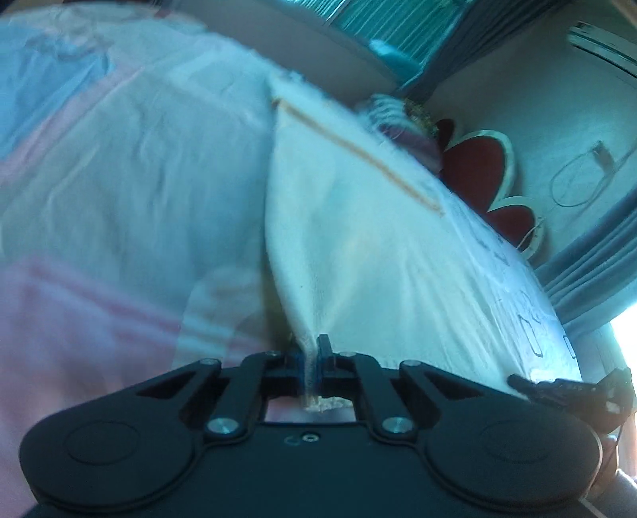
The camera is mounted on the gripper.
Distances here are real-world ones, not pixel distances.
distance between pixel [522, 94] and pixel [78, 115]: 230.1 centimetres
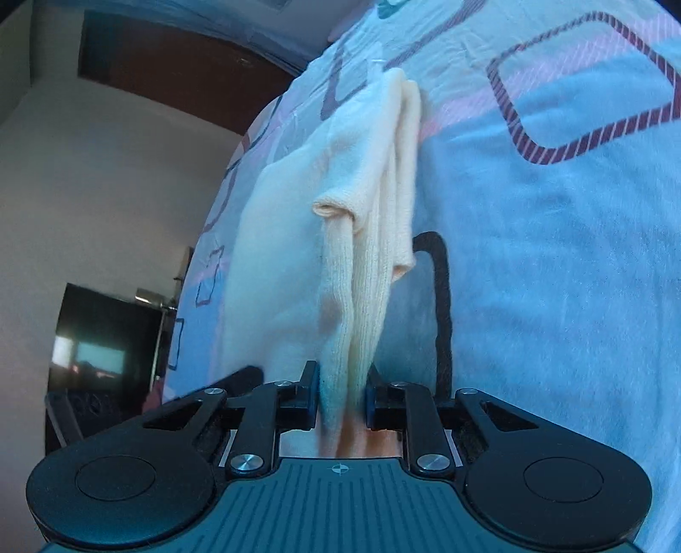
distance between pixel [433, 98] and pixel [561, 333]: 14.7 centimetres
